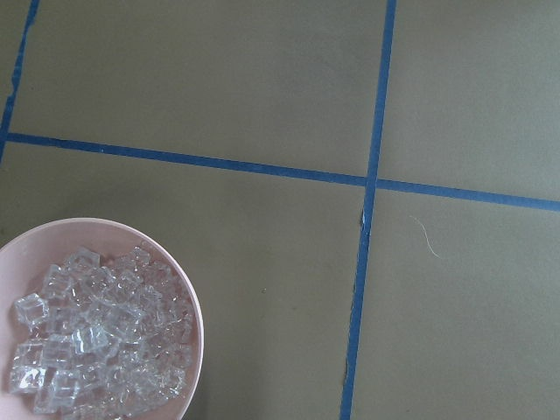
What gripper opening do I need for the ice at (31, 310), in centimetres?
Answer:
2.7 cm
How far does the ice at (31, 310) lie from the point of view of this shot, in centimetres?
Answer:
37.3 cm
